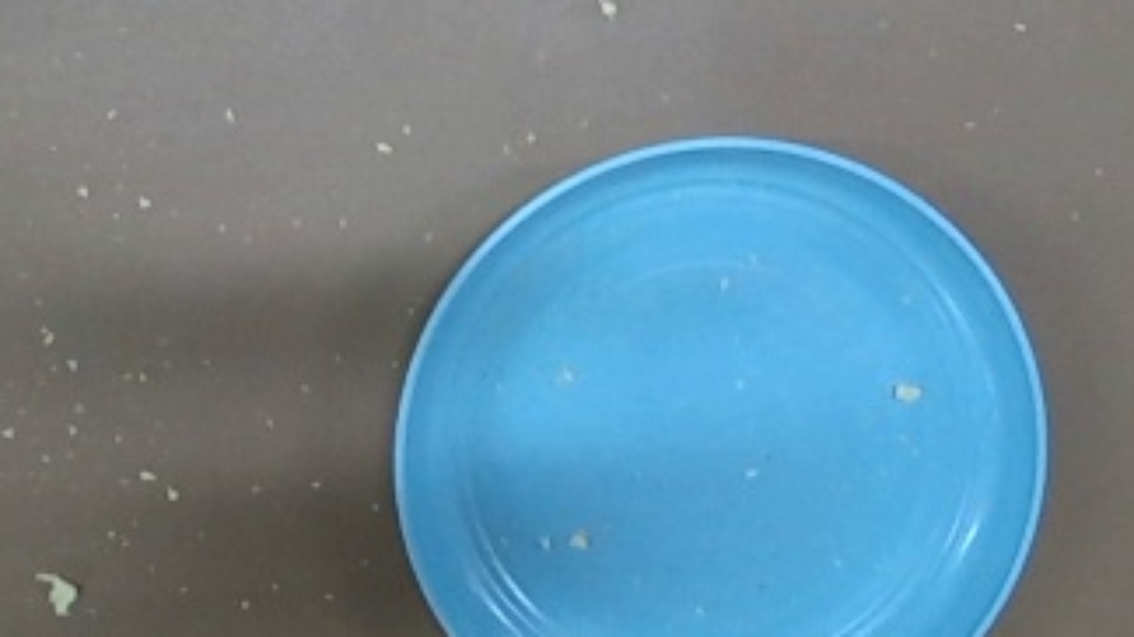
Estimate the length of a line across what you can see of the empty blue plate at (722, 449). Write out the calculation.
Actual size: about 19.9 cm
Edges: (419, 575), (1022, 329)
Size in the image = sqrt((1022 - 419)^2 + (575 - 329)^2) = 651 px
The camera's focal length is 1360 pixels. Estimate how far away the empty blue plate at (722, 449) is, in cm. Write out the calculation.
Depth = focal length * actual size / size in the image = 1360 * 19.9 / 651 = 41.6 cm
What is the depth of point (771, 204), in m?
0.415
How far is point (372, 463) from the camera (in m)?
0.434
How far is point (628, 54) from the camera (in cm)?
42.2
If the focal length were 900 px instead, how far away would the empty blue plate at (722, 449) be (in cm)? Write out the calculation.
Depth = focal length * actual size / size in the image = 900 * 19.9 / 651 = 27.5 cm
